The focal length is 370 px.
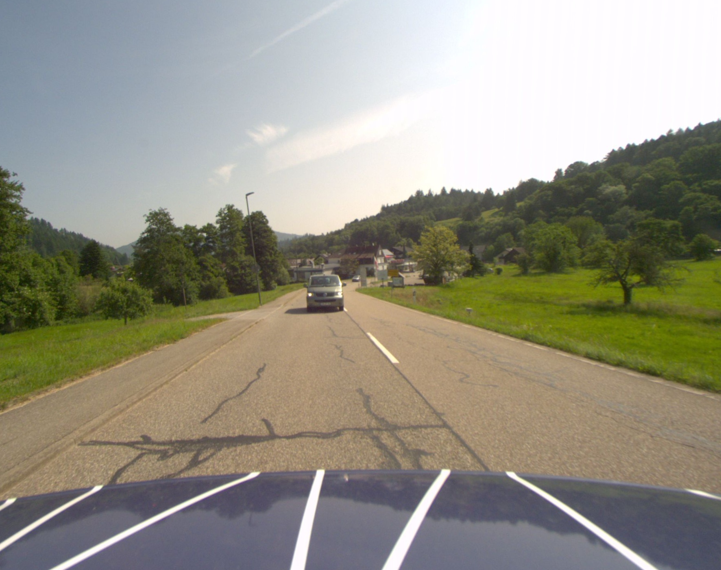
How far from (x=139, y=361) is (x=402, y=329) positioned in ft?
27.3

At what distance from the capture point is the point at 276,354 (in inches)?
335

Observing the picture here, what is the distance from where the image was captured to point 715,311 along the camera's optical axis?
1292 inches

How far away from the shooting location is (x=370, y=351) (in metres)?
8.94

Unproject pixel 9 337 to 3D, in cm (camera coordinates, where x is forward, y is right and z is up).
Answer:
(3455, -3649, -537)

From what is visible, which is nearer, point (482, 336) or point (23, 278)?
point (482, 336)

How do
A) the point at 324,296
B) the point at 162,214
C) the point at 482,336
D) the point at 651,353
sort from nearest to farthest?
the point at 482,336
the point at 324,296
the point at 651,353
the point at 162,214

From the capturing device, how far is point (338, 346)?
9584mm

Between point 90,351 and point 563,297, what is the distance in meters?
47.1

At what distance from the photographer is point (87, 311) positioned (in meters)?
47.3

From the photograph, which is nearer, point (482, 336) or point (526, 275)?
point (482, 336)

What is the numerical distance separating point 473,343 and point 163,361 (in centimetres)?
781

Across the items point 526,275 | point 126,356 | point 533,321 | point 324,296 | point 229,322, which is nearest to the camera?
point 126,356

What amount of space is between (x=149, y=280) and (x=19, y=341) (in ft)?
100

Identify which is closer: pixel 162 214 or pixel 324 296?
pixel 324 296

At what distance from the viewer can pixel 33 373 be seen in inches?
249

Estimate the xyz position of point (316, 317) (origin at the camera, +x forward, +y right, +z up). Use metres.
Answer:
(16.78, -2.09, -1.48)

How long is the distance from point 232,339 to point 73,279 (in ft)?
170

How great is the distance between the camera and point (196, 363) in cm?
731

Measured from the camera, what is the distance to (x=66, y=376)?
5.89 m

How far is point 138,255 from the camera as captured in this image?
62985 mm

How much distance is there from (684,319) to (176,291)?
66.3 m

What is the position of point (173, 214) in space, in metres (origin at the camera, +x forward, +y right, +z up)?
(62.70, -33.65, 12.57)
